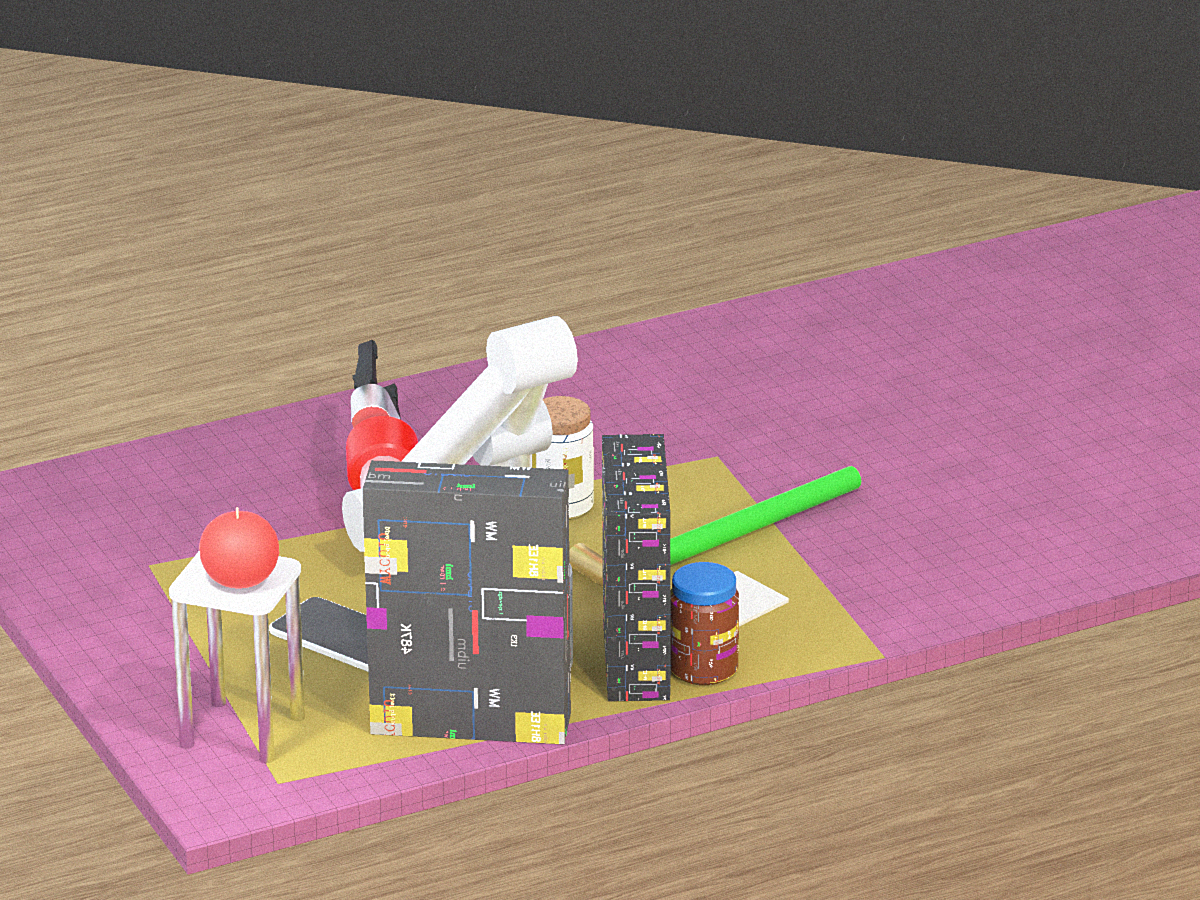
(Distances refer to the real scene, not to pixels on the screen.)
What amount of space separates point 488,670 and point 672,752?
5.474 ft

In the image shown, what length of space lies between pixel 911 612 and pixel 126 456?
2.893 ft

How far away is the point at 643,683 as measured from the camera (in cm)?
464.6

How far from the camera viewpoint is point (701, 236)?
7.516m

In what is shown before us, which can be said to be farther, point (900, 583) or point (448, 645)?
point (900, 583)

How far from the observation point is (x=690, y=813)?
6076 mm

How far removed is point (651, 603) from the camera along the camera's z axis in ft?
15.099

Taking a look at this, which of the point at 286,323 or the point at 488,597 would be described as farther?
the point at 286,323

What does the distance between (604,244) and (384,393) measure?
8.396ft

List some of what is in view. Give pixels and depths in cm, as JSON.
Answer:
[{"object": "jar", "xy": [704, 623], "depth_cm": 463.9}]

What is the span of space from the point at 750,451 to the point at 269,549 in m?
0.779

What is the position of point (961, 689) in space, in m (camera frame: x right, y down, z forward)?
(0.479, 0.318, 6.334)

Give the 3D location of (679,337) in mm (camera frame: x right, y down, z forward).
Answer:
(89, -125, 5325)

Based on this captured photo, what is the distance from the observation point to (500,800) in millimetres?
6105

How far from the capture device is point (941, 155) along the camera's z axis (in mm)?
7749

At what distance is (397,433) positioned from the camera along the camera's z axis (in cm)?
491.1

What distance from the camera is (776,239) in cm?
750.5

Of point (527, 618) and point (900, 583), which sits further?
point (900, 583)
